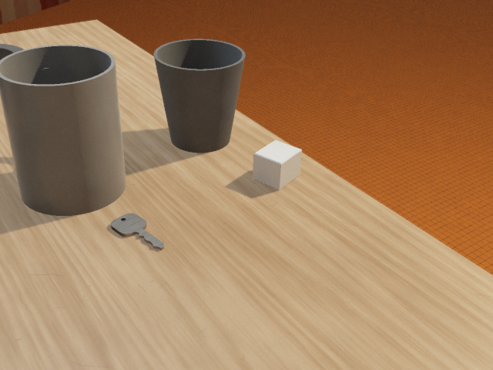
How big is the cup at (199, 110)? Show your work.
Physical span ≈ 11.6 cm
Opposite edges: (199, 39), (199, 152)
Span in pixels = 152 - 39 = 113 px
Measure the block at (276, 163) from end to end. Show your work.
Physical span ≈ 4.1 cm
Opposite edges: (268, 185), (284, 143)
Span in pixels = √((284 - 268)² + (185 - 143)²) = 45 px
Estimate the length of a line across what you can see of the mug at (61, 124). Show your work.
Physical span ≈ 14.5 cm
Opposite edges: (54, 45), (70, 215)
Span in pixels = √((70 - 54)² + (215 - 45)²) = 171 px
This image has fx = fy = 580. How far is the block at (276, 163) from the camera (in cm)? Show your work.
Distance from the camera = focal length · physical span / span in pixels = 580 · 4.1 / 45 = 52.8 cm
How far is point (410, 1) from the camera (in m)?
4.778
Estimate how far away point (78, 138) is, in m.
0.448
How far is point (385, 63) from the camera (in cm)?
352.5
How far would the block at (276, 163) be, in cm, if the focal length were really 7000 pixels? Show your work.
Distance from the camera = focal length · physical span / span in pixels = 7000 · 4.1 / 45 = 637.8 cm
